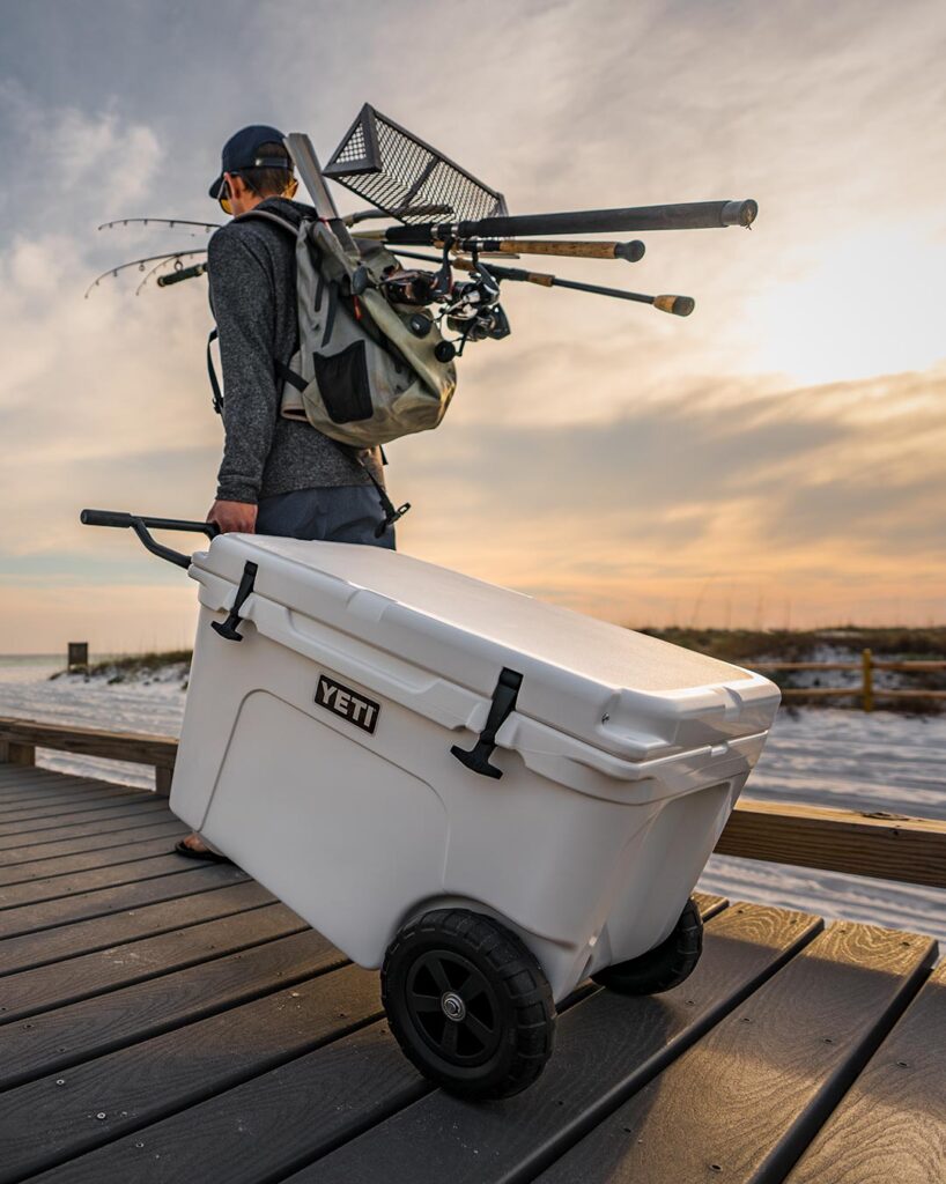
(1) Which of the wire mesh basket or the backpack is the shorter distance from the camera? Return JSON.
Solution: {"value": "backpack"}
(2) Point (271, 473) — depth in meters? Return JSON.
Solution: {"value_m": 2.30}
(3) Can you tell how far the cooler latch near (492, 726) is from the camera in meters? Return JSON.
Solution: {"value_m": 1.61}
